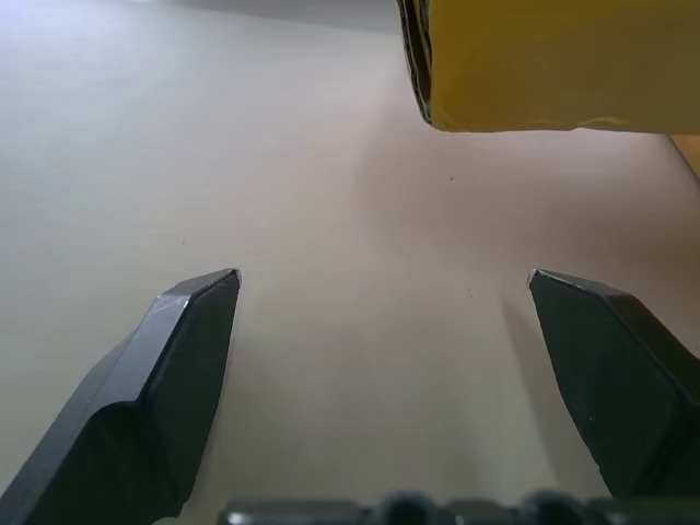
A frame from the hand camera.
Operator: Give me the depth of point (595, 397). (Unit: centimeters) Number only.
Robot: 7.7
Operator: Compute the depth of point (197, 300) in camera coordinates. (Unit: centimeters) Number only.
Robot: 7.6
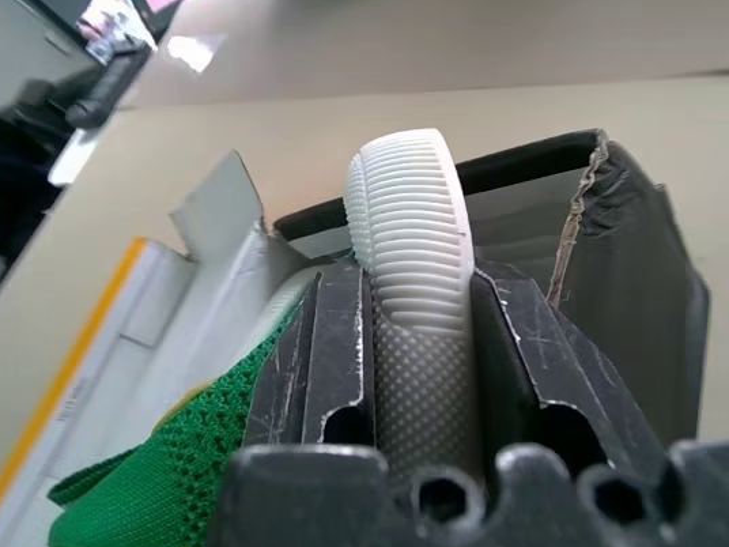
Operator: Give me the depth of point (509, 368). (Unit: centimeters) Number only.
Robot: 6.7
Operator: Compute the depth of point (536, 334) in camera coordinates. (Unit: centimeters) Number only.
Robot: 6.9
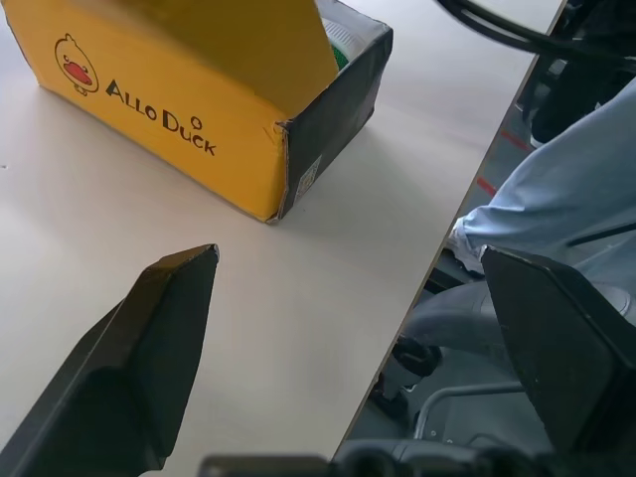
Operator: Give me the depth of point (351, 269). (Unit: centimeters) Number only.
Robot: 20.0
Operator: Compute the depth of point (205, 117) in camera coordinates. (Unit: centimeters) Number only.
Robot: 17.3
